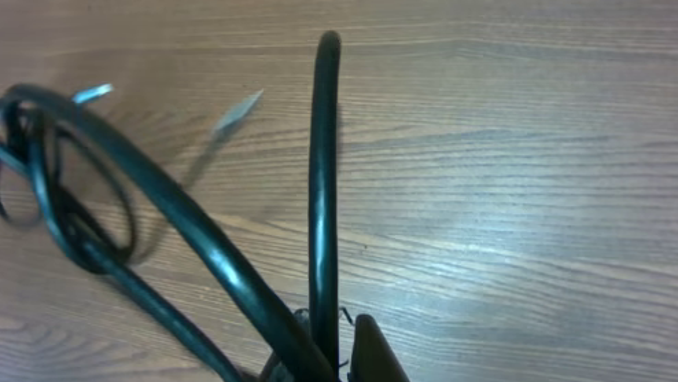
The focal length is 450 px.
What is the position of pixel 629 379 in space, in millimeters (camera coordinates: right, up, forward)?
(251, -163, 383)

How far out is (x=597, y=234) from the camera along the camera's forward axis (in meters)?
0.41

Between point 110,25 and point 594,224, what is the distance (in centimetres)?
66.4

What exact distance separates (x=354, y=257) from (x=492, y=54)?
262 millimetres

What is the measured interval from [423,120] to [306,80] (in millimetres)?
148

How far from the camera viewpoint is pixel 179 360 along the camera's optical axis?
1.647ft

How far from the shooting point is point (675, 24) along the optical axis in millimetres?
424

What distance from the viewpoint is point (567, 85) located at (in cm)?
44.2

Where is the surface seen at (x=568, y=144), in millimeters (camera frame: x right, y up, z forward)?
(227, 45, 432)

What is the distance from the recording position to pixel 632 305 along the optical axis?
15.43 inches

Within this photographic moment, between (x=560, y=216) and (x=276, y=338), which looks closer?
(x=276, y=338)

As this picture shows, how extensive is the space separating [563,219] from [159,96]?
499 mm

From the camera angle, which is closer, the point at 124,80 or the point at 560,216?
the point at 560,216

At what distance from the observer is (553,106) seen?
0.44 m

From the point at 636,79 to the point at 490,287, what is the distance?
251 mm

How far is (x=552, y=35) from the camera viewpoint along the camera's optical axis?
0.46 metres

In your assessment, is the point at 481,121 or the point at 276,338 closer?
the point at 276,338

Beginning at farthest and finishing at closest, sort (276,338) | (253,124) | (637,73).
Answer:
1. (253,124)
2. (637,73)
3. (276,338)

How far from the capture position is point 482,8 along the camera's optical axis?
1.581ft

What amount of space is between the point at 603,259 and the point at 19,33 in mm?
840

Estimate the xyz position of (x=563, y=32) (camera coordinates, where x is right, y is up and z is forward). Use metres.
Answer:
(0.236, 0.166, 0.453)

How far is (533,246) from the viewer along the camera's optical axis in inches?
16.67

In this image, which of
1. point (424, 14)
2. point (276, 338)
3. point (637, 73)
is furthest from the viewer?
point (424, 14)
